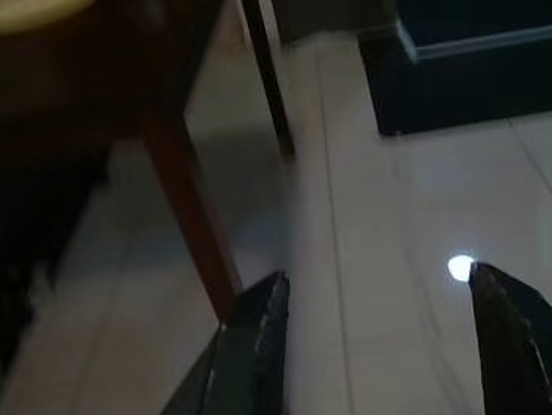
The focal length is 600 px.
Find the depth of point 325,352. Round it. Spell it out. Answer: forty-nine inches
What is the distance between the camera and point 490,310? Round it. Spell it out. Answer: four inches
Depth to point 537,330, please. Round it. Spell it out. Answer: three inches
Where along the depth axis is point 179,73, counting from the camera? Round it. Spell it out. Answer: thirty-two inches
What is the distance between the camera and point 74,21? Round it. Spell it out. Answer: forty inches
